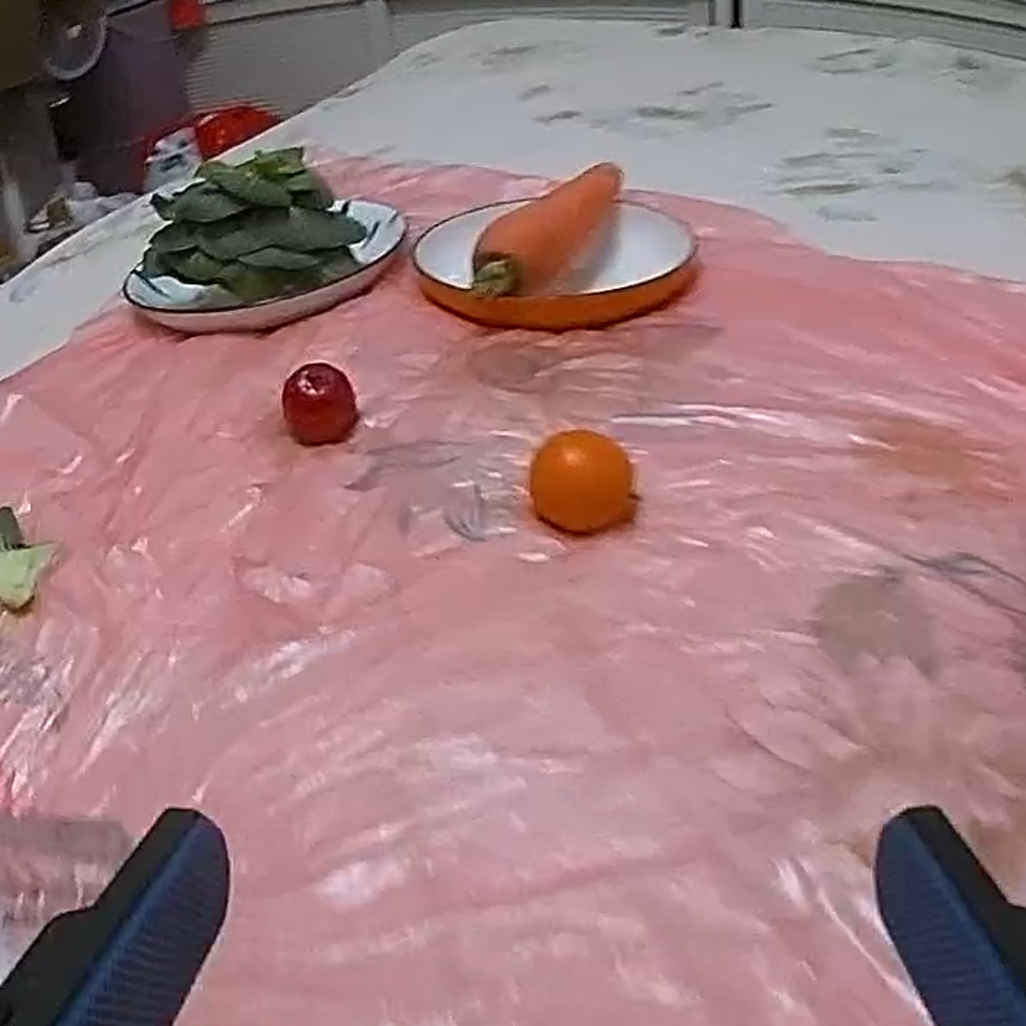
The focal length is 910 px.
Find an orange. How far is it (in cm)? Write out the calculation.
Location: (579, 482)
Endpoints: (526, 489), (635, 476)
Size in the image = √((635 − 526)² + (489 − 476)²) = 110 px
Actual size ≈ 4.2 cm
Distance from the camera = focal length × actual size / size in the image = 910 × 4.2 / 110 = 34.7 cm
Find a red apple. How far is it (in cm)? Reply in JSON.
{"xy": [318, 402], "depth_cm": 39.1}
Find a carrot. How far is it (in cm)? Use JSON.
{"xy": [557, 245], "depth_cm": 48.8}
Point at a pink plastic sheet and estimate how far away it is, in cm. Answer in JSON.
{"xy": [579, 831], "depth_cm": 24.0}
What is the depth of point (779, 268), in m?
0.51
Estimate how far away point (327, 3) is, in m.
1.80
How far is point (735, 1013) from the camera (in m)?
0.20
